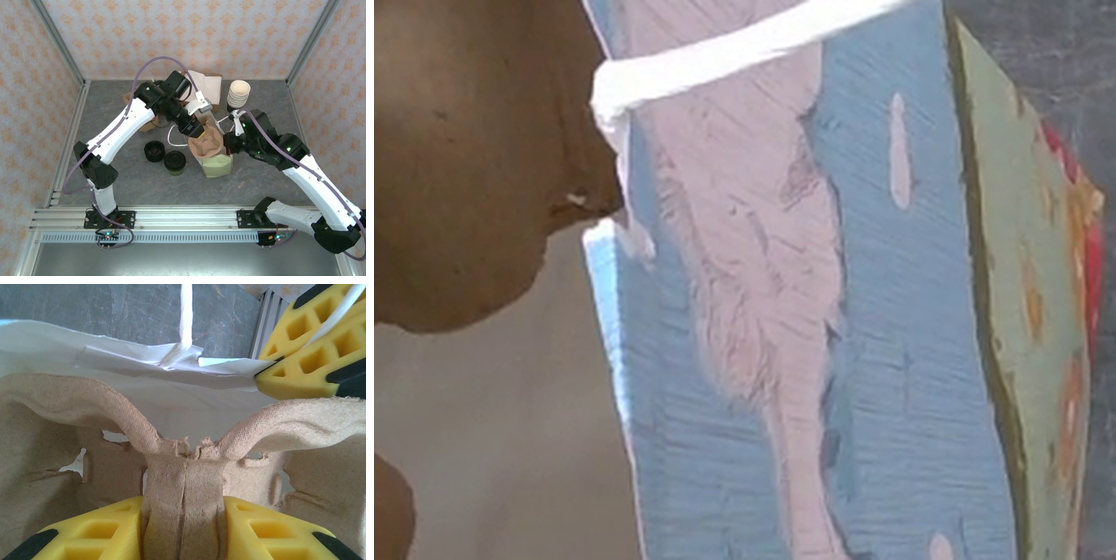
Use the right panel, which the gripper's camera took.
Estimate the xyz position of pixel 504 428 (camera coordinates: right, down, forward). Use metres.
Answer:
(-0.098, 0.060, 0.403)

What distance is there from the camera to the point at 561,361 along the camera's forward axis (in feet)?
1.343

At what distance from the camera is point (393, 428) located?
0.413 metres

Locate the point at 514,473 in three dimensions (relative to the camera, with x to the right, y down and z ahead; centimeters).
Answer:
(-9.2, 7.7, 39.6)

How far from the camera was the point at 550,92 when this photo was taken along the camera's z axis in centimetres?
12.6

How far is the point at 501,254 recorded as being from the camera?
13.0 centimetres

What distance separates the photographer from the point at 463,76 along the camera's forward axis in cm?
11.2

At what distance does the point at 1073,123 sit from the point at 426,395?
28.2cm

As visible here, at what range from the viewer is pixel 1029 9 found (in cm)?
42.5

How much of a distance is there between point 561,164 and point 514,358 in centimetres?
29.1

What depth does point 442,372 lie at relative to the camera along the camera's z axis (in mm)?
417

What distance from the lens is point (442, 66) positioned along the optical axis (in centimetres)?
11.0

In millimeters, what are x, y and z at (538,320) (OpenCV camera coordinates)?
(-86, 17, 417)

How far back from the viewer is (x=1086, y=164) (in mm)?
396
